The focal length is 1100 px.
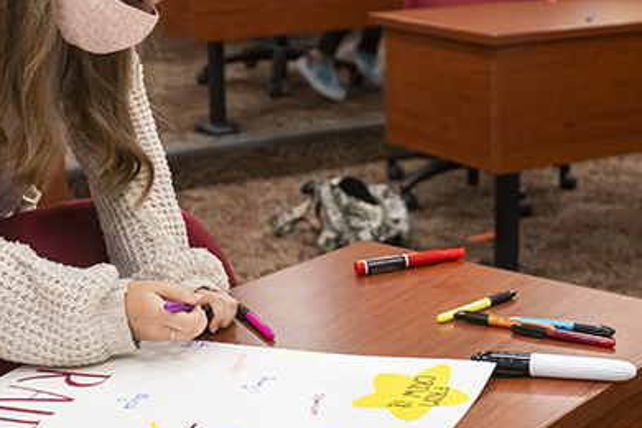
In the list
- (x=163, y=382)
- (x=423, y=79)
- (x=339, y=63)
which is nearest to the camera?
(x=163, y=382)

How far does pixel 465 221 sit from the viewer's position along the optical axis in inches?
143

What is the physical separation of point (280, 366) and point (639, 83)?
2278mm

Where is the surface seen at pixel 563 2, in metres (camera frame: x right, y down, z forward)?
(0.74, -0.65, 3.40)

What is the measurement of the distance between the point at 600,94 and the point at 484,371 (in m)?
2.14

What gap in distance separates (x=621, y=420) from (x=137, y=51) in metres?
0.64

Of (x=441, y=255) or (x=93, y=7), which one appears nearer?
(x=93, y=7)

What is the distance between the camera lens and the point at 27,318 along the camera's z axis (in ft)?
3.32

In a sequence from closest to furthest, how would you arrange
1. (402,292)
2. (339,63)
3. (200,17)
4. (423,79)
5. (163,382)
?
(163,382) → (402,292) → (423,79) → (200,17) → (339,63)

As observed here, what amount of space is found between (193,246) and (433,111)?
1806 mm

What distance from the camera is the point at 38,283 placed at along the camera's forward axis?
1023 mm

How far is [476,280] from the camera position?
124 centimetres

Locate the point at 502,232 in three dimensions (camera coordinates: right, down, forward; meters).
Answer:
(0.50, 0.05, 3.05)

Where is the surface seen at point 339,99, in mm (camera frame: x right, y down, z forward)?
(85, -524, 5027)

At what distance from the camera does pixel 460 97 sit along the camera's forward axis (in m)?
2.93

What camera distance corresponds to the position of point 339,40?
515cm

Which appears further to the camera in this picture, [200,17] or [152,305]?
[200,17]

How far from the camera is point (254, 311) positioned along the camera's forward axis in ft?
3.86

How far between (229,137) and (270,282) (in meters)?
3.01

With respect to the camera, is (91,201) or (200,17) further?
(200,17)

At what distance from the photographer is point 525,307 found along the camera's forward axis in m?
1.16

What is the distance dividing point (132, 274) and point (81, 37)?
10.7 inches

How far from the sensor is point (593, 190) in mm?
3998
